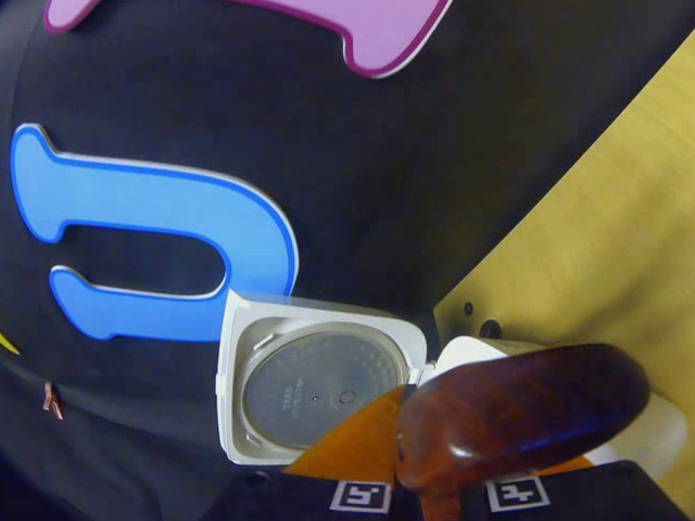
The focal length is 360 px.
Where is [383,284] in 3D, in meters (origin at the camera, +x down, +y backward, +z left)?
(0.036, -0.453, -0.047)

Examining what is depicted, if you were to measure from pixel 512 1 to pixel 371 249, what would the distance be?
1.019ft

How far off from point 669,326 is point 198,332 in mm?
557

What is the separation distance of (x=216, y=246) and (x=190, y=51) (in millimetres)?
193

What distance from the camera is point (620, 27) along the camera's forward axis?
0.651ft

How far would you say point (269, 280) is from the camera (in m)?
0.368

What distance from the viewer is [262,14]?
0.162 m

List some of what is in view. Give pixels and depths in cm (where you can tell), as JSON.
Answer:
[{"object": "spoon", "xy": [519, 413]}, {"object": "open lid", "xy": [314, 381], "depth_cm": 35.1}]

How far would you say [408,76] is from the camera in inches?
8.79

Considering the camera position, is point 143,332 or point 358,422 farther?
point 143,332

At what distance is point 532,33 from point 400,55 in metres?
0.130

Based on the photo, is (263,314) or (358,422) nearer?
(358,422)

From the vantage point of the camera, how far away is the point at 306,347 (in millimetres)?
338

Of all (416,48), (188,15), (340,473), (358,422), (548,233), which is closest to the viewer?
(340,473)

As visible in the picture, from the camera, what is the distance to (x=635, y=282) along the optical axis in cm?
31.2

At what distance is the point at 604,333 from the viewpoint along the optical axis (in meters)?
0.344

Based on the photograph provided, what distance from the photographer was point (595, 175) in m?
0.386

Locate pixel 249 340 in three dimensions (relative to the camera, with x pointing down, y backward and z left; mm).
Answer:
(84, -312, 94)
